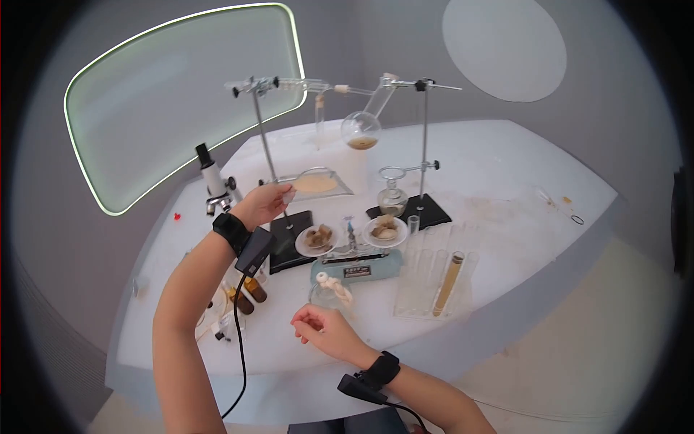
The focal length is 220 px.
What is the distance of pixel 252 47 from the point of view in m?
1.30

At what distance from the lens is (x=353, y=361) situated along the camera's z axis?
24.8 centimetres

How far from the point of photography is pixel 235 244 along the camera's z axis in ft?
0.92

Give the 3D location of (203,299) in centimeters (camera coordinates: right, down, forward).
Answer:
(-18.8, 9.8, 22.7)

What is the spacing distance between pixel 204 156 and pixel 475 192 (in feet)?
2.42

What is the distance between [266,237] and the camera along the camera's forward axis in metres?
0.30

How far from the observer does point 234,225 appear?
278 millimetres

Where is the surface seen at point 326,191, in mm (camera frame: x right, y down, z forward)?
(-42, -57, 398)

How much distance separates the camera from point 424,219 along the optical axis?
1.791 feet

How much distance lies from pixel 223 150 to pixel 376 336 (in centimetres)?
114.6

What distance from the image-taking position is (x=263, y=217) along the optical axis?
1.089ft

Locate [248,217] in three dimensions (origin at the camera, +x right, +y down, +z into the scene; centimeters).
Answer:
(-14.9, -0.7, 30.4)

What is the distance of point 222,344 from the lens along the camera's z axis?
346 millimetres

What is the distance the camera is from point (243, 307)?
39.7 cm
